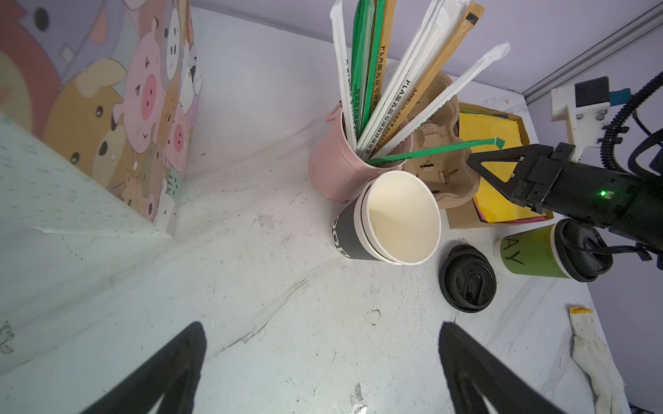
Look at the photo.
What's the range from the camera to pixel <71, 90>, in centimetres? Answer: approximately 8.5 cm
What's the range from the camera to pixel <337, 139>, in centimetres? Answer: approximately 25.3 cm
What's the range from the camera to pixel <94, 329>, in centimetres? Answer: approximately 22.1 cm
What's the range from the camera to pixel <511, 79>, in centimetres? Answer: approximately 61.5 cm
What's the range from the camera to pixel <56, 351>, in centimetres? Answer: approximately 20.9 cm
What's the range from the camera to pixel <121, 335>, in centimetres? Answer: approximately 22.7 cm
